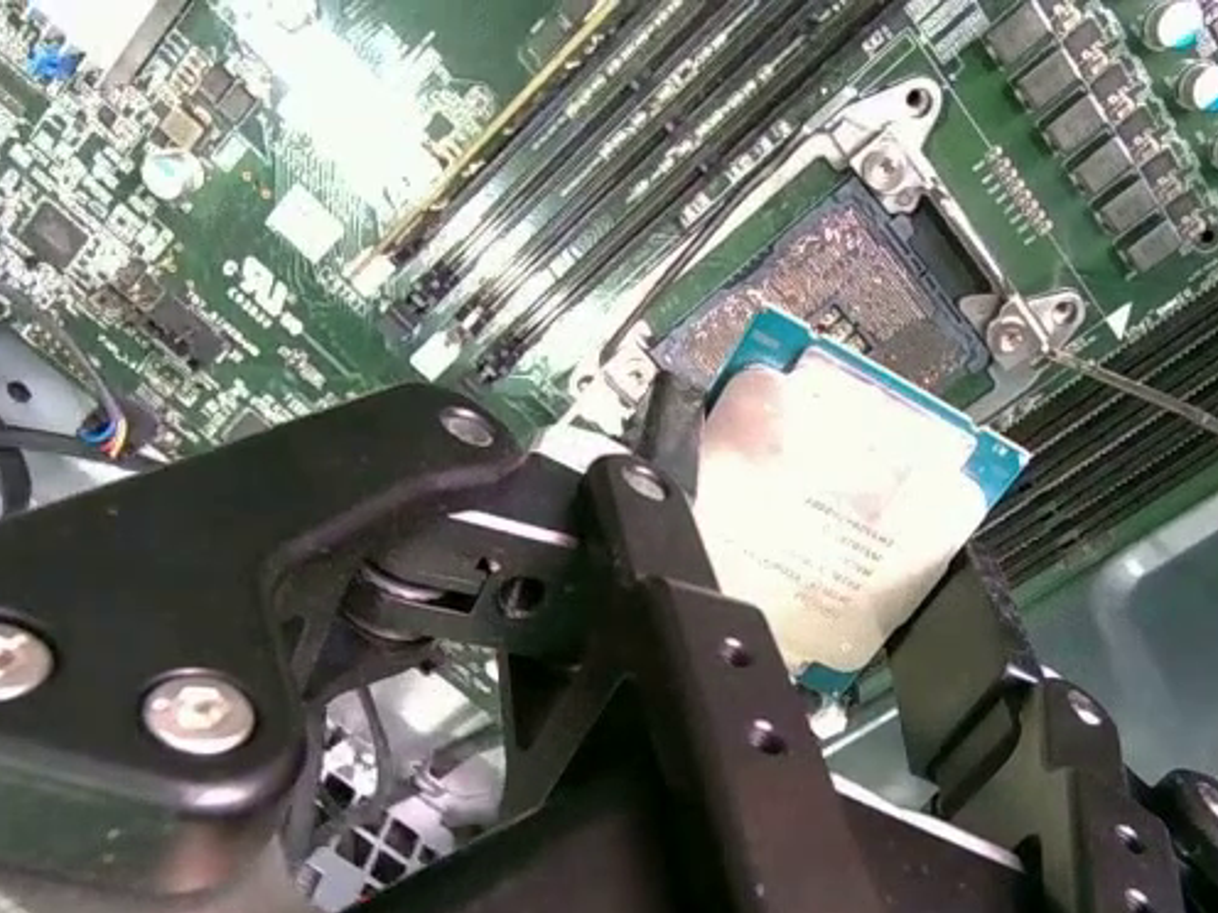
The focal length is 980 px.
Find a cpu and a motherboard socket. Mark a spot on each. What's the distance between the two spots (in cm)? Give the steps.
Cpu: at (855, 516), depth ≈ 14.8 cm
Motherboard socket: at (855, 273), depth ≈ 21.2 cm
Gap across the image ≈ 5.8 cm
Depth gap = 21.2 - 14.8 = 6.4 cm
Distance = √(gap across the image² + depth gap²) = √(5.8² + 6.4²) = 8.6 cm
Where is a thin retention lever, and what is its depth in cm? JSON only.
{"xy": [1162, 396], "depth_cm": 22.4}
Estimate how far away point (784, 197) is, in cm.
20.5
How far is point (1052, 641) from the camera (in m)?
0.247
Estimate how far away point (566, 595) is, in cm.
11.0
